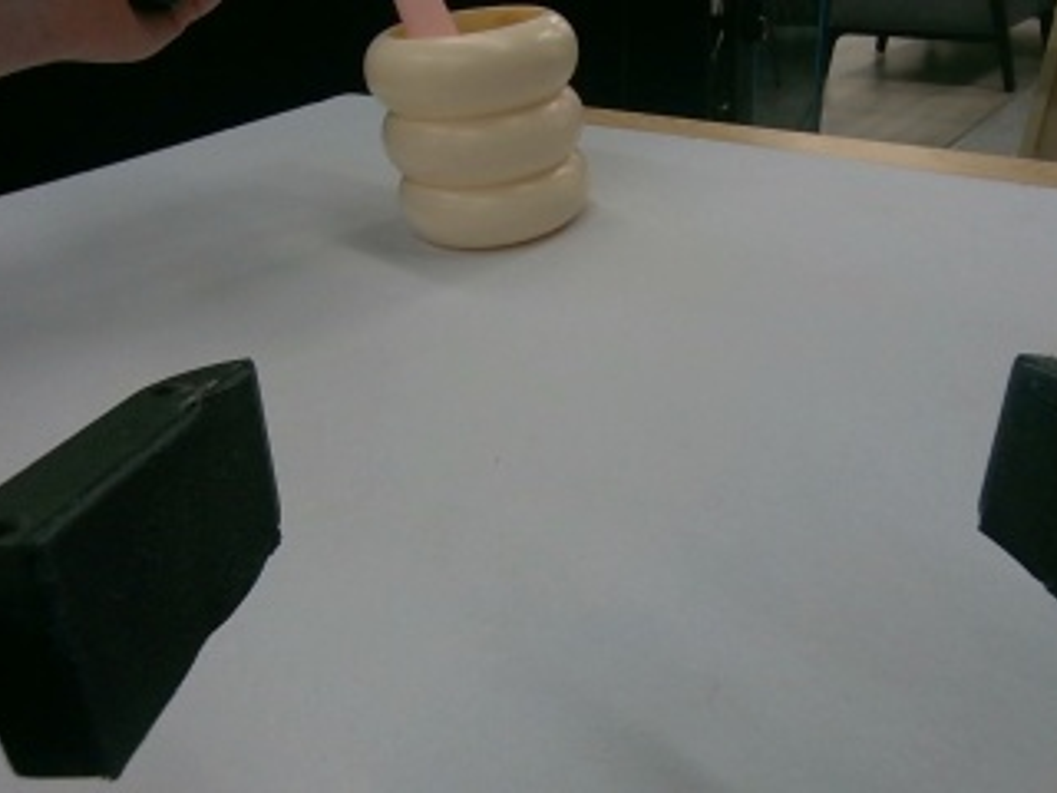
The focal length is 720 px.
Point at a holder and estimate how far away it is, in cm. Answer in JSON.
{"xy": [483, 123], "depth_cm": 32.8}
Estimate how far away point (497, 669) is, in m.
0.168
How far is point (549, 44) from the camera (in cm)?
32.1
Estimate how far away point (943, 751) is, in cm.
14.2
